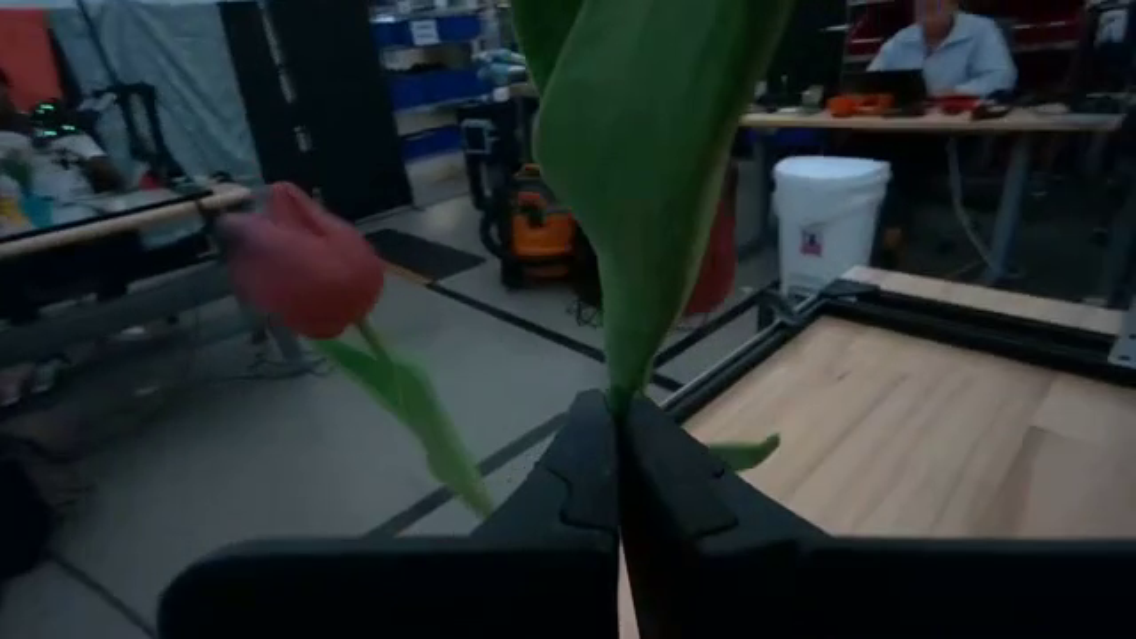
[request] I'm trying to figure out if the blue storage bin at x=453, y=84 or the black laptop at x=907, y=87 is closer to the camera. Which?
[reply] the black laptop
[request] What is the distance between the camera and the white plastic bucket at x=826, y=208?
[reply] 2311 mm
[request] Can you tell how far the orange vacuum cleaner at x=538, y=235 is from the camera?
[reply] 2961 mm
